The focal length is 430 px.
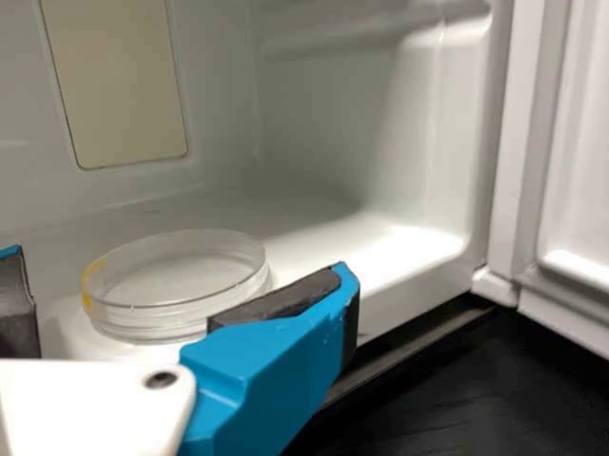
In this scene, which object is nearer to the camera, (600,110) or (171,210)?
(600,110)

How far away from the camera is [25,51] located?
0.376 meters

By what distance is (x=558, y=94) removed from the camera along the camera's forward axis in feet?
0.740

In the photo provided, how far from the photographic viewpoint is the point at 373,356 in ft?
0.856

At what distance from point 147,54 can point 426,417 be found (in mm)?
405

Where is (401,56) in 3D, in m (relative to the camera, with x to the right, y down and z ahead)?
(0.072, -0.123, 0.313)

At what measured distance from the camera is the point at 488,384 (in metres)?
0.270

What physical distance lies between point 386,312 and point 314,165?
22.0cm

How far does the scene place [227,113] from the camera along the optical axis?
1.582 ft

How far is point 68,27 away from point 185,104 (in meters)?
0.124

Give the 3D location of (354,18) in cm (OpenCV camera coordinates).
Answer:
(4.2, -16.6, 34.5)

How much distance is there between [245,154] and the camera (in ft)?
1.643

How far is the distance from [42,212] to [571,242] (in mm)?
435

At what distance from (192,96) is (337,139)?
172mm

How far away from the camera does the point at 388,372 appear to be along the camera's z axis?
0.833ft

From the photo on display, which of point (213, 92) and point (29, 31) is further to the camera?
point (213, 92)

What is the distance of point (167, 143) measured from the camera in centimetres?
46.8

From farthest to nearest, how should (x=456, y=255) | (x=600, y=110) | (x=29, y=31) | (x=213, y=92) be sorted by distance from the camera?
(x=213, y=92) > (x=29, y=31) > (x=456, y=255) > (x=600, y=110)

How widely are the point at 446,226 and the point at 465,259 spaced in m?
0.028

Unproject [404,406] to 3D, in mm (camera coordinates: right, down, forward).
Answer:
(62, 108, 257)

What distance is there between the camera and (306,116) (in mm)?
438

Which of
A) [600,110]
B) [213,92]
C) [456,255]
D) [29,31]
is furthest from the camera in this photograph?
[213,92]
